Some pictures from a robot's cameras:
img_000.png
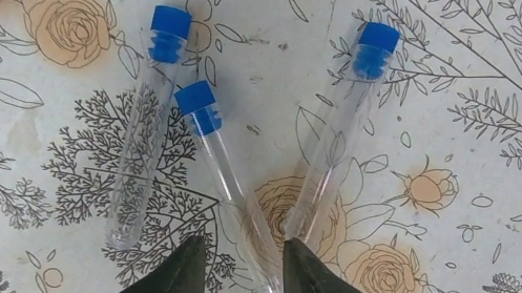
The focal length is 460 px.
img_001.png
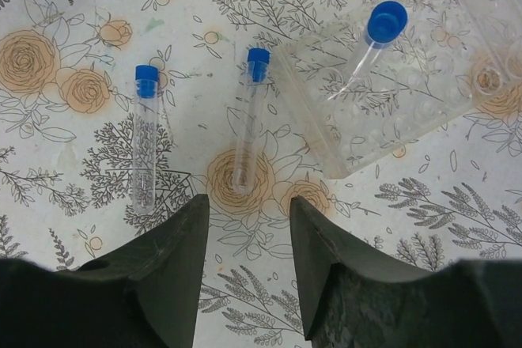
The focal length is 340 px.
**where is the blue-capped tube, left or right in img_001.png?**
left

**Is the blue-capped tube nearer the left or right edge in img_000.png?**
left

